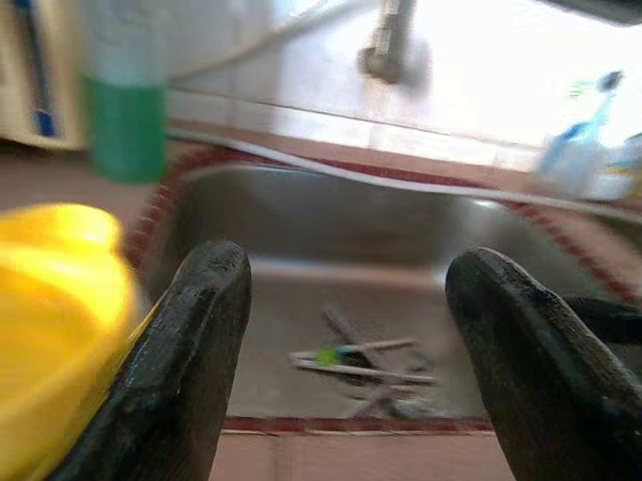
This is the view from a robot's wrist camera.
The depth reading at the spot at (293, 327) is 44.5 centimetres.
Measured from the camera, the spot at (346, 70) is 48.9 centimetres away.
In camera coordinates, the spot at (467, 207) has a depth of 49.8 centimetres.
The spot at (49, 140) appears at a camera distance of 31.6 centimetres.
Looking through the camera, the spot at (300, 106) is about 50.6 centimetres away.
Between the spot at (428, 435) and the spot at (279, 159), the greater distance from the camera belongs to the spot at (279, 159).
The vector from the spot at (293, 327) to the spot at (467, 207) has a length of 25.7 centimetres.
